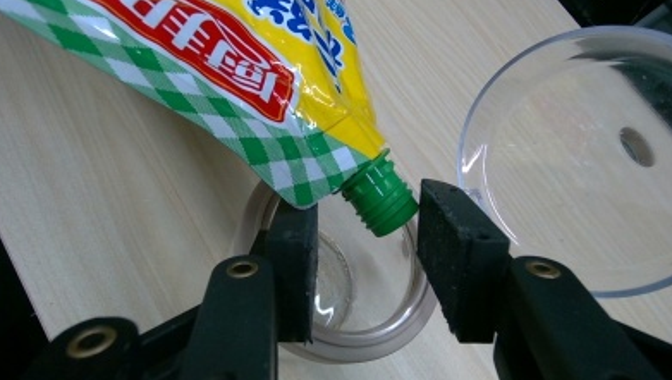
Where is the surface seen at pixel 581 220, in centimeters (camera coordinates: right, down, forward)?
(21.6, 2.7, 32.7)

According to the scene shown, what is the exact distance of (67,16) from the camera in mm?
71

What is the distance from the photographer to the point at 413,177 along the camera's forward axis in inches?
10.99

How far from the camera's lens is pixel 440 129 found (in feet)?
1.013

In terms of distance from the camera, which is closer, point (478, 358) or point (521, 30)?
point (478, 358)

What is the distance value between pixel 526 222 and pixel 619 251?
103 mm

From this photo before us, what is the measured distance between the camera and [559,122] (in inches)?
14.55

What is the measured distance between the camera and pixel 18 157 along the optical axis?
194 mm

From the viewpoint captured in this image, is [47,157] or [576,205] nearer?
[47,157]

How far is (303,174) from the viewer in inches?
3.99

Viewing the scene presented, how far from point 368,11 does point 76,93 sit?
24.0cm

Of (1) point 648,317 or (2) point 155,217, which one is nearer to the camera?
(2) point 155,217

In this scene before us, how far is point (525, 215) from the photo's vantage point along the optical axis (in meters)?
0.304

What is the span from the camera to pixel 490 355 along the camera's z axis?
245 mm

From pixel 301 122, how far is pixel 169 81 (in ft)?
0.108

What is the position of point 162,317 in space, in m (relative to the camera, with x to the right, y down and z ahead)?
(-0.088, 0.065, 0.189)

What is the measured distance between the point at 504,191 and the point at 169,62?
0.942 feet
